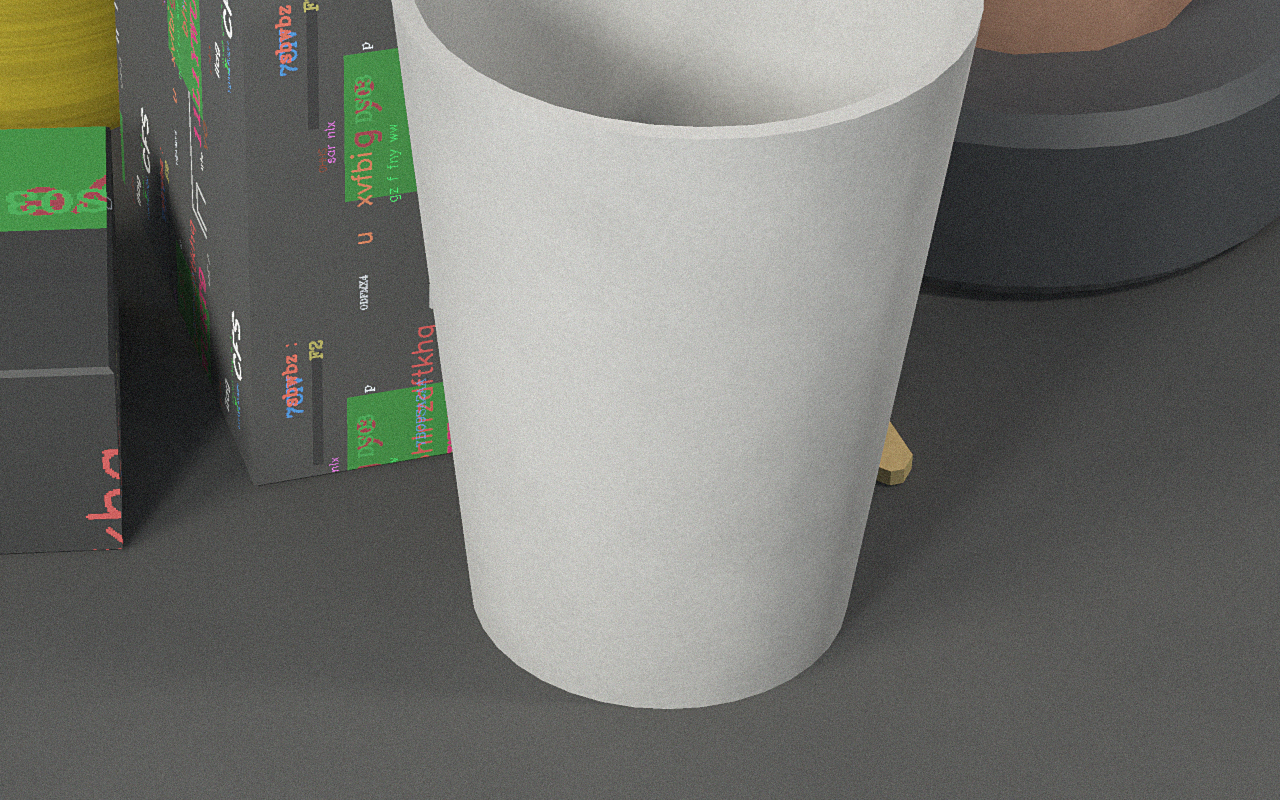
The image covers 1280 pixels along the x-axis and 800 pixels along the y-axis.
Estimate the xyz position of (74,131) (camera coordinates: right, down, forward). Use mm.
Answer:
(-90, -43, 675)

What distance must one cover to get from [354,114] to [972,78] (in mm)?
121

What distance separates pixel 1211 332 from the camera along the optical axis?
0.70m

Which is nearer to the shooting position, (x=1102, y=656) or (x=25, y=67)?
(x=1102, y=656)

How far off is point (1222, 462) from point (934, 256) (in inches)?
2.47

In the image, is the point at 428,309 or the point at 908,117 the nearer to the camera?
the point at 908,117

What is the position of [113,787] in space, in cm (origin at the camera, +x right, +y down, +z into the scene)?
(-7.4, 5.5, 59.9)

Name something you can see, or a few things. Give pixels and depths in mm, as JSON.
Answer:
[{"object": "cup", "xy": [674, 313], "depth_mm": 565}]

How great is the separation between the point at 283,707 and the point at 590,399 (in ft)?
0.24

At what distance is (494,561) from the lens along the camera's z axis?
61.4 cm

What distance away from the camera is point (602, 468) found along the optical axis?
586 mm

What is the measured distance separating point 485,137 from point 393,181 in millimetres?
75

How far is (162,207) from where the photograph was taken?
0.69 m

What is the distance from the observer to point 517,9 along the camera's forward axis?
2.005 ft

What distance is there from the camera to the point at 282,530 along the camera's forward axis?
64.8 cm

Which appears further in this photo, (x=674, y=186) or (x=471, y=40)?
(x=471, y=40)

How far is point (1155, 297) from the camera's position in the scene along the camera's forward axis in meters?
0.71

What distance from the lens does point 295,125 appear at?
620 millimetres
